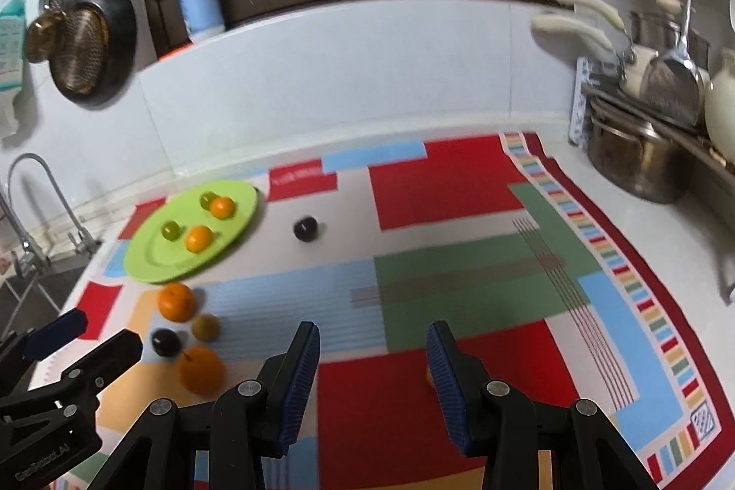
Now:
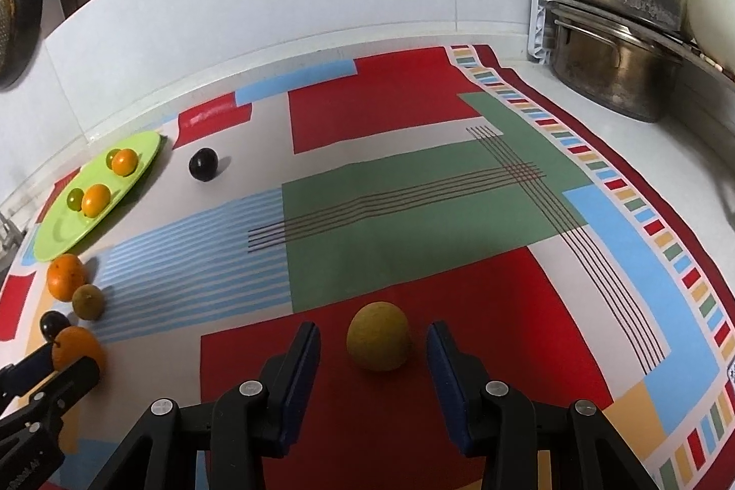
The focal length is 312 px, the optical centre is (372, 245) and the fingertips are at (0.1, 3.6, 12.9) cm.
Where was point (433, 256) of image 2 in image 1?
[479, 323]
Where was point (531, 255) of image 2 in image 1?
[546, 325]
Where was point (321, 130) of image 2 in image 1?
[400, 210]
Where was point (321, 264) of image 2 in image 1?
[406, 322]
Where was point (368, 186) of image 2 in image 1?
[438, 266]
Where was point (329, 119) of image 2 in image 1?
[406, 200]
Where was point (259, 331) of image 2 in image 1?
[363, 365]
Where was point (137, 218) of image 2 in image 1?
[242, 262]
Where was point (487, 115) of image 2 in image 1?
[529, 208]
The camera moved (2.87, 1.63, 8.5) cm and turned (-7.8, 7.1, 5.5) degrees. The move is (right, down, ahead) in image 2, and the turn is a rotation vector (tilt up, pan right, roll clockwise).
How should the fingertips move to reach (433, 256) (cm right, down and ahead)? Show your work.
In image 1: (479, 323)
Lens distortion: too large to triangulate
Depth ≈ 16.6 cm
Right of the camera = (x − centre x) × depth ÷ focal length = (433 − 372) × 16.6 ÷ 312 = 3.2 cm
Down from the camera = (y − centre y) × depth ÷ focal length = (256 − 245) × 16.6 ÷ 312 = 0.6 cm
From the fingertips = (right, down, depth) − fingertips = (3.2, 0.6, 16.6) − (0.1, 3.6, 12.9) = (3.1, -3.0, 3.7) cm
If I closed now, would that point be between the fingertips? no
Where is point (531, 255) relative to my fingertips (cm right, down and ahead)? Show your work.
In image 1: (546, 325)
Lens distortion: too large to triangulate
Depth ≈ 16.0 cm
Right of the camera ≈ 9.0 cm
Down from the camera ≈ 0.5 cm
From the fingertips = (right, down, depth) − fingertips = (9.0, 0.5, 16.0) − (0.1, 3.6, 12.9) = (8.9, -3.1, 3.1) cm
If I closed now, would that point be between the fingertips? no
